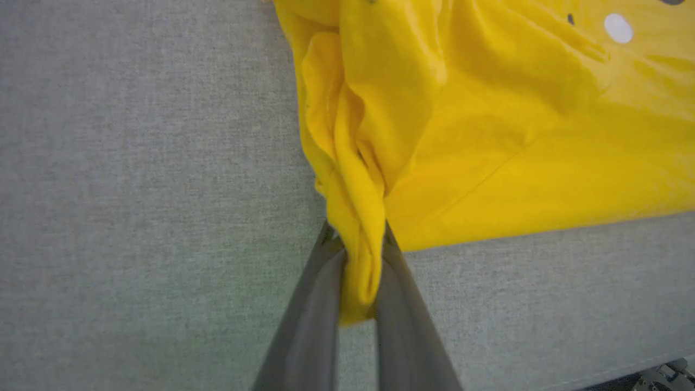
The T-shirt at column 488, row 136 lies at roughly 11.4 centimeters from the camera.
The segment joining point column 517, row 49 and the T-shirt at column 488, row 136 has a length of 3.9 centimeters.
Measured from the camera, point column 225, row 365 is 10.4 centimeters away.
